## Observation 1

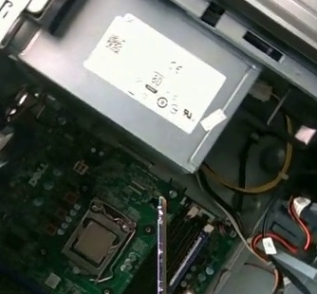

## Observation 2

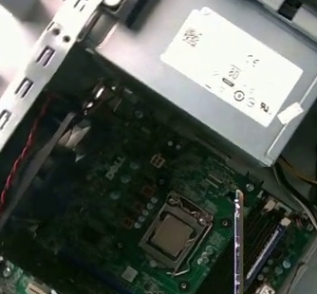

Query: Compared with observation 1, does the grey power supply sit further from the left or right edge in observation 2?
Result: left
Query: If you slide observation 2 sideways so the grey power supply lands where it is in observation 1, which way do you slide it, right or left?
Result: left
